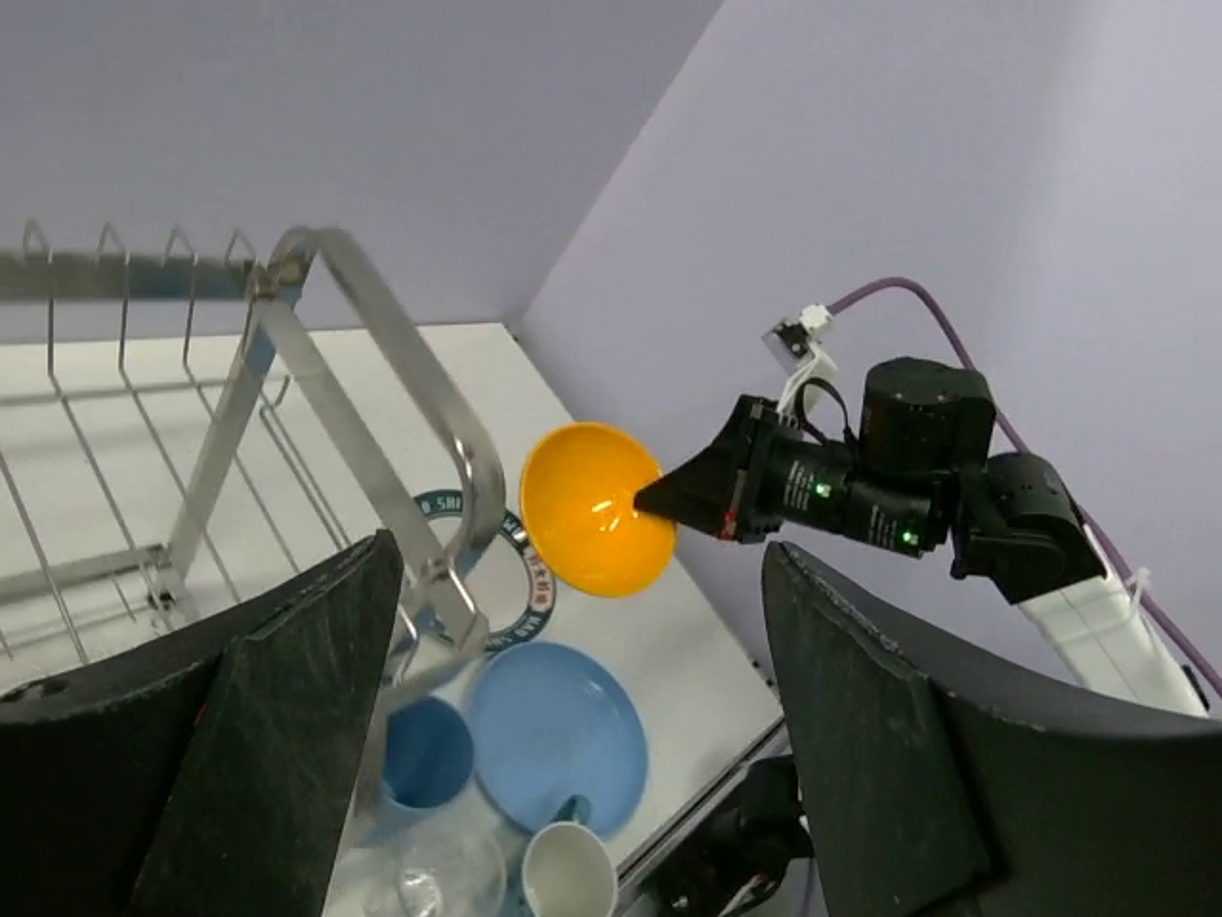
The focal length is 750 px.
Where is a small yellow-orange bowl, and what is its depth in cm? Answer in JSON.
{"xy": [583, 476], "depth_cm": 55.2}
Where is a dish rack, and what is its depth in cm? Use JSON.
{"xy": [111, 577], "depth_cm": 57.5}
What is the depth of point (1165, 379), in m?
0.696
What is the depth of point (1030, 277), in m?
0.750
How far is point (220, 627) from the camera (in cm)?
9.7
